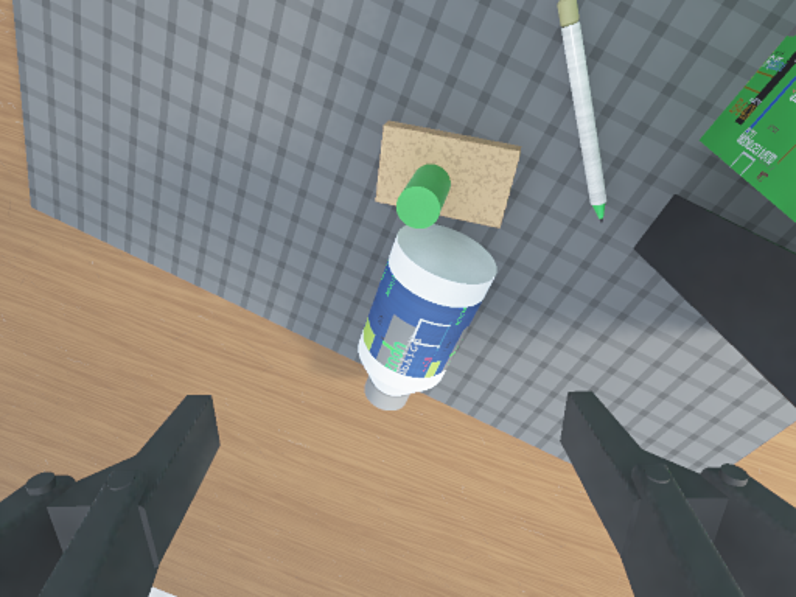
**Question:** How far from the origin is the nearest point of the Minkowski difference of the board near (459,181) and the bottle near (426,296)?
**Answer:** 7 mm.

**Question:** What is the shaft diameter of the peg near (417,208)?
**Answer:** 21 mm.

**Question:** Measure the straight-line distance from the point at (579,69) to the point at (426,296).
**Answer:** 125 mm.

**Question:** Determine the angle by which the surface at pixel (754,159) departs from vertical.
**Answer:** 0°.

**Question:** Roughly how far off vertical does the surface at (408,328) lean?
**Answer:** 82°.

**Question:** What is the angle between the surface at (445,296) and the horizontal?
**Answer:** 14°.

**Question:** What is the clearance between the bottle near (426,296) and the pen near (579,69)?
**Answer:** 57 mm.

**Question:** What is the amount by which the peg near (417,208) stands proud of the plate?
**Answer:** 36 mm.

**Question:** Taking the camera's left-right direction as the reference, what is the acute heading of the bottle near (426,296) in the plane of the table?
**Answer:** 72°.

